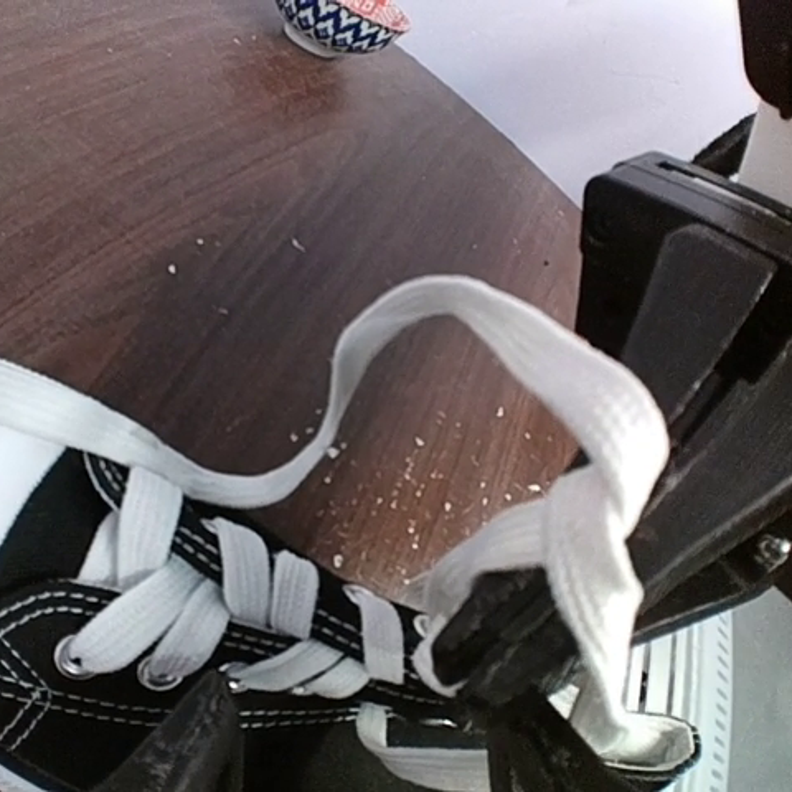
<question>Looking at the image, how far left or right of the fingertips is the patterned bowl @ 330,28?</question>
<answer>left 1.0 inches</answer>
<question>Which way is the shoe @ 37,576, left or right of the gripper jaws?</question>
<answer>left</answer>
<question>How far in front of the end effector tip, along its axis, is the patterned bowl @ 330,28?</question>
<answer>about 13.5 inches</answer>
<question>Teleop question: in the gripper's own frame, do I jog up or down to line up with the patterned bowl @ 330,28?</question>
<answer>up</answer>
